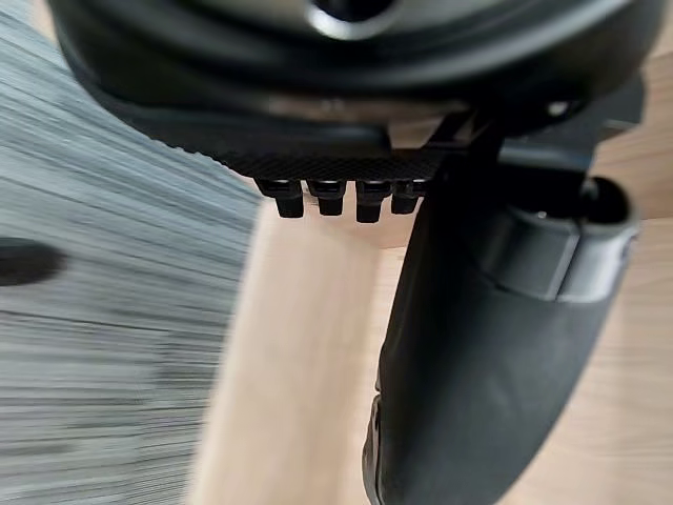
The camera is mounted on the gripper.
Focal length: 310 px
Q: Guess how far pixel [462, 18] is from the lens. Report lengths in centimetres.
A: 3.7 centimetres.
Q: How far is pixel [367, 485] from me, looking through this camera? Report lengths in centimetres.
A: 9.3 centimetres.
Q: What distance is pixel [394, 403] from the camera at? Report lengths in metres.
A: 0.065 metres.
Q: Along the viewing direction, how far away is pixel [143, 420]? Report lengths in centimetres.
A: 56.0 centimetres.
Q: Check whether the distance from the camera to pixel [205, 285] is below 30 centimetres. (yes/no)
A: No.
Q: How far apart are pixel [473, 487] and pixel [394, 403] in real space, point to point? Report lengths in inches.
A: 0.9 inches.
